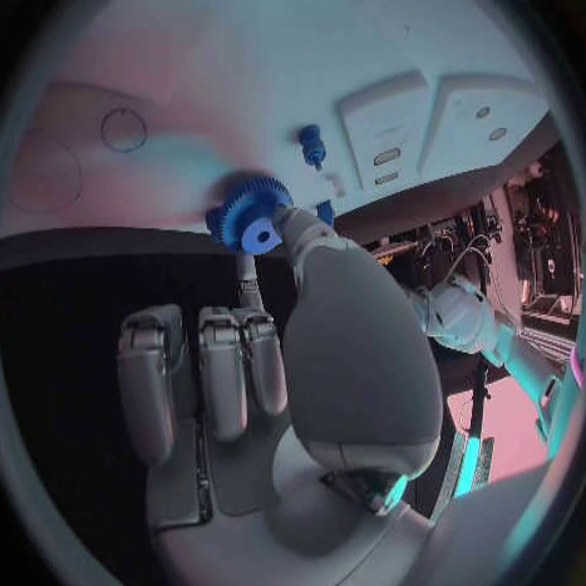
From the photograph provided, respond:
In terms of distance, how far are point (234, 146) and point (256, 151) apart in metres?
0.015

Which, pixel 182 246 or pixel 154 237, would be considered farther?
pixel 182 246

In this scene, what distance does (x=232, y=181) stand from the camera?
109mm

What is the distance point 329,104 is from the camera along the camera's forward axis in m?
0.067

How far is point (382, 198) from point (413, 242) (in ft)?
4.526

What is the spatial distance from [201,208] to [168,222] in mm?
35

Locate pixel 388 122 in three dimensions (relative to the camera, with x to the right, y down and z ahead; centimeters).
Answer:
(5.9, -8.3, 7.3)

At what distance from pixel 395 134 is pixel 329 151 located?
0.161 ft

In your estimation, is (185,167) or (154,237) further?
(154,237)

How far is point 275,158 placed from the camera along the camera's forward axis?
10.1 cm

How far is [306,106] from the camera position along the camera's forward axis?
6.7 centimetres

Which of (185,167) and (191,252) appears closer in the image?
(185,167)

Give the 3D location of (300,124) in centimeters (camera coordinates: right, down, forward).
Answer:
(0.5, -7.7, 7.8)

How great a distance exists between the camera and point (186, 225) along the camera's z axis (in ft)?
0.465

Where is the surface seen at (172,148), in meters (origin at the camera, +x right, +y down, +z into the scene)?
(-0.064, -0.062, 0.063)

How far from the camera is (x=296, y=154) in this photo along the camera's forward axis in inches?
4.04

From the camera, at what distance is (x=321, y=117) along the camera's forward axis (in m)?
0.075

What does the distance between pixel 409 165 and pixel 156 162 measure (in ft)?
0.659

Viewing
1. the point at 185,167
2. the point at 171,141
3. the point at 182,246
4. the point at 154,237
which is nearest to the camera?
the point at 171,141

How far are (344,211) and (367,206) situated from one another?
3.8cm

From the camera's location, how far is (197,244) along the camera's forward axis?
0.725 feet

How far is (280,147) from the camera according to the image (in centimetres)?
9.2

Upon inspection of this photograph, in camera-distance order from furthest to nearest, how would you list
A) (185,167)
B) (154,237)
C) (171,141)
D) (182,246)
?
(182,246) → (154,237) → (185,167) → (171,141)
